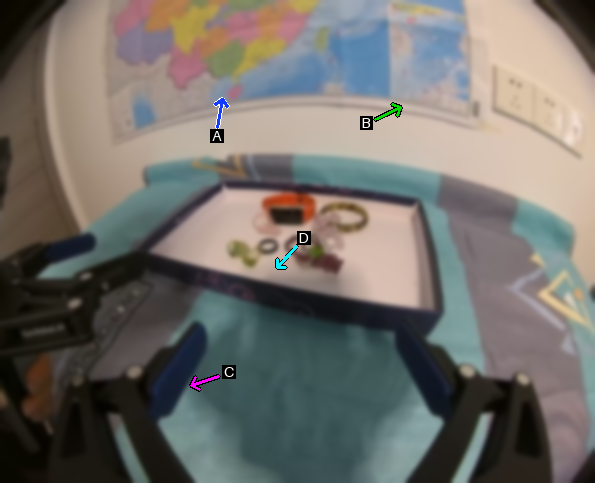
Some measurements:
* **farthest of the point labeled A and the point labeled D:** the point labeled A
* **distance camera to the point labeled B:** 0.296 m
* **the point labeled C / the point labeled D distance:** 0.135 m
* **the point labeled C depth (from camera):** 0.129 m
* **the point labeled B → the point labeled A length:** 0.325 m
